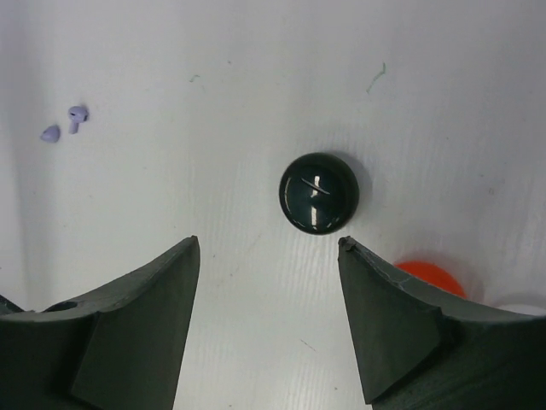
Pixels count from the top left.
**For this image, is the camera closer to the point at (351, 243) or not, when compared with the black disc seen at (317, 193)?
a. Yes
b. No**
a.

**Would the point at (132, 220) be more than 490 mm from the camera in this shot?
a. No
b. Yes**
a.

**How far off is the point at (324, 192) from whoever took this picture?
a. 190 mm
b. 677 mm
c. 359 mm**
a.

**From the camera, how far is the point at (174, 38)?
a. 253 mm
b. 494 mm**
a.

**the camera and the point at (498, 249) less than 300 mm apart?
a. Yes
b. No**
a.

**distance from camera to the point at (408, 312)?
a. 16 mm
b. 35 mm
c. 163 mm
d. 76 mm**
d.

